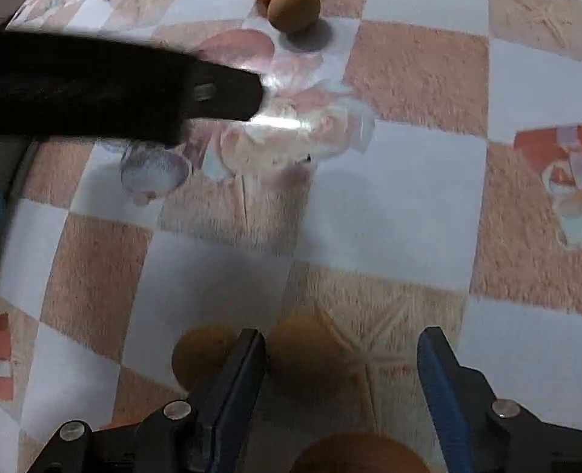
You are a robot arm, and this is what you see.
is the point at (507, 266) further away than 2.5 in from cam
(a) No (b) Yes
b
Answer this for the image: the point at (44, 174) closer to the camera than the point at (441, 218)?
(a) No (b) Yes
a
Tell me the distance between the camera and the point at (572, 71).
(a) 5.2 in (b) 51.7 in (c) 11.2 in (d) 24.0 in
a
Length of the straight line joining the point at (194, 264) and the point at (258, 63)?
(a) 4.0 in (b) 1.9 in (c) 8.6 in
a
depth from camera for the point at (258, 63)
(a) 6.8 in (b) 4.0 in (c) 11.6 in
a
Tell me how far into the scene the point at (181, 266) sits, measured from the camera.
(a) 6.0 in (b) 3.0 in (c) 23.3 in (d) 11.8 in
a
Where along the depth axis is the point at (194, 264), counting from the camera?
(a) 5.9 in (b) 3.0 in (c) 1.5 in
a
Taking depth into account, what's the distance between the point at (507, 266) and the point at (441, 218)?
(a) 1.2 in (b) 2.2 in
a
